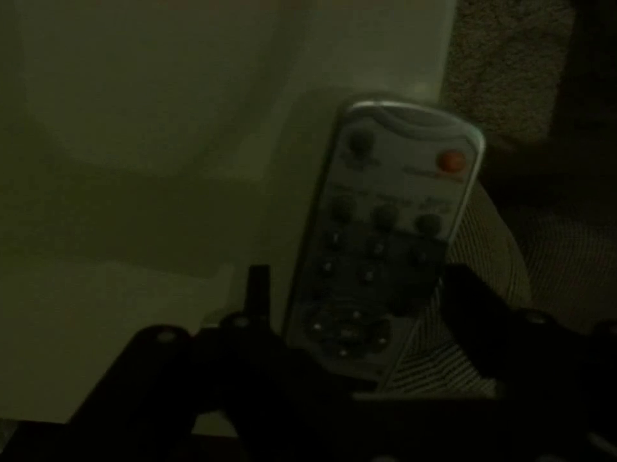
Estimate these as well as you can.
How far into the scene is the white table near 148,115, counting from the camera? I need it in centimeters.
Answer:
It's about 15 cm away.
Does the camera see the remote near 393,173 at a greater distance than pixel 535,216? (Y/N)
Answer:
N
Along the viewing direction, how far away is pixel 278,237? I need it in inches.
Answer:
Close to 7 in.
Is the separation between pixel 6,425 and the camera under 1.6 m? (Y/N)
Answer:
Y
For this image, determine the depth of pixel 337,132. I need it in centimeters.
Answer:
Looks like 15 cm.
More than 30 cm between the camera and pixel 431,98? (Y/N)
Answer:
N
